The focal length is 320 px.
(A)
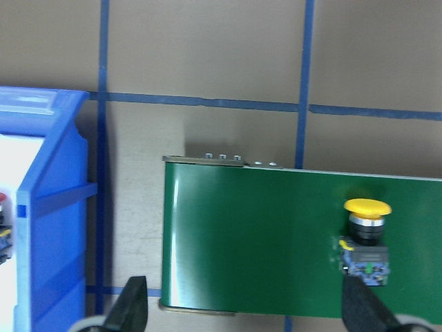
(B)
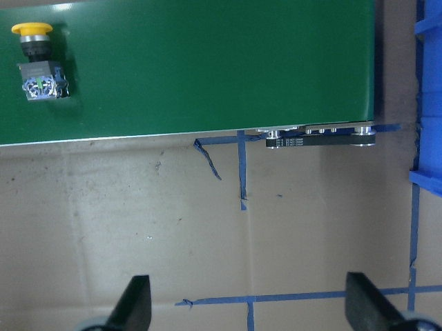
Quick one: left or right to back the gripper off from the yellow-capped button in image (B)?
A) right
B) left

A

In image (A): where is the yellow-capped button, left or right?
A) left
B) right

B

